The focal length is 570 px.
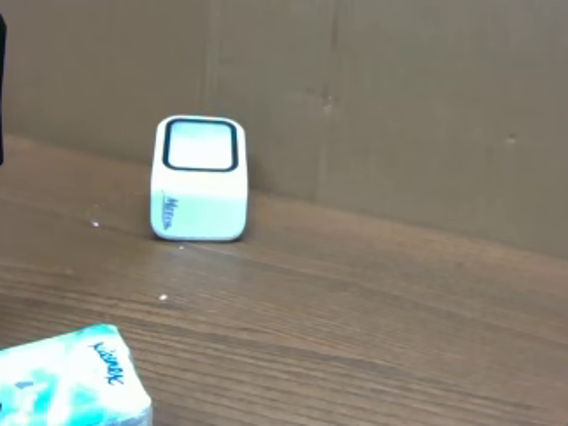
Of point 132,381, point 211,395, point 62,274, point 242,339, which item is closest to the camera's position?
point 132,381

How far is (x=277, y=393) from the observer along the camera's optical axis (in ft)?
1.209

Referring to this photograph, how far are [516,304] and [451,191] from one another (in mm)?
150

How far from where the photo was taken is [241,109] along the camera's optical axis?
0.654 metres

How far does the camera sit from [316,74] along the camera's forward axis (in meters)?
0.608

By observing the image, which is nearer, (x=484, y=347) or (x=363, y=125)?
(x=484, y=347)

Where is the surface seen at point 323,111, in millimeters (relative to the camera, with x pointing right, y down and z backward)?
(43, -111, -619)

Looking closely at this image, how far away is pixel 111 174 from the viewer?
2.229 ft

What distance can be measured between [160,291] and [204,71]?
29.5 centimetres

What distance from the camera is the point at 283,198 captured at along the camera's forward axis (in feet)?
2.174

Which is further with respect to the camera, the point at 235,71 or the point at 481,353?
the point at 235,71

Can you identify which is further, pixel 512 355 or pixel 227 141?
pixel 227 141

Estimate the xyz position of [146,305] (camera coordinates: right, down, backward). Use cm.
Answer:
(-10.6, 7.2, -44.3)

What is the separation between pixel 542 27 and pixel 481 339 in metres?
0.293

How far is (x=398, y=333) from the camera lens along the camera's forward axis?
43.9 cm

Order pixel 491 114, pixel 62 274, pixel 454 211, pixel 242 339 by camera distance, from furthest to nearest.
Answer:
pixel 454 211 > pixel 491 114 > pixel 62 274 > pixel 242 339

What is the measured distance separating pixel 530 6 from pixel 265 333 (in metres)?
0.380

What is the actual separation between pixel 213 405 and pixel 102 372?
154 mm

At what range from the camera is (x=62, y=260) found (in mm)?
491

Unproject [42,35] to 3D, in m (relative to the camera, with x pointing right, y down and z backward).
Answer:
(-0.300, -0.220, -0.712)

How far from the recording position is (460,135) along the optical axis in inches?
22.77

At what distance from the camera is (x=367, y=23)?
22.48 inches

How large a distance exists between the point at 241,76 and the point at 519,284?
0.365m
